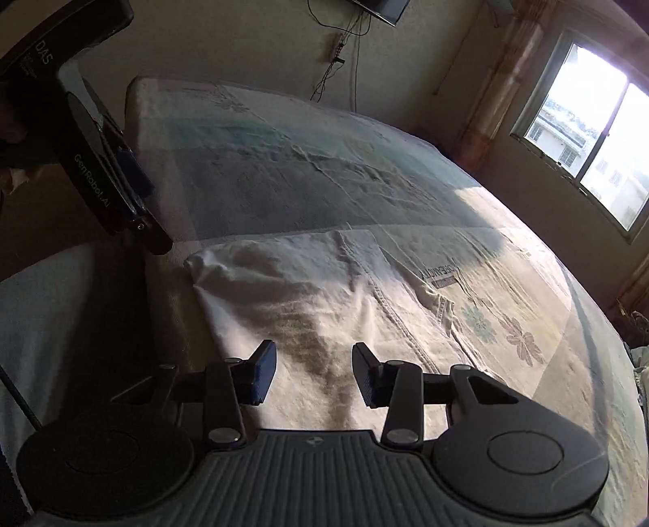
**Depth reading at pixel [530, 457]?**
0.04m.

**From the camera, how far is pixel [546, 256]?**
0.96m.

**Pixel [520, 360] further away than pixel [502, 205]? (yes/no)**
No.

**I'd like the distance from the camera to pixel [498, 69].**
1.86m.

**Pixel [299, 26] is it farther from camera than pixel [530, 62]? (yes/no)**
No.

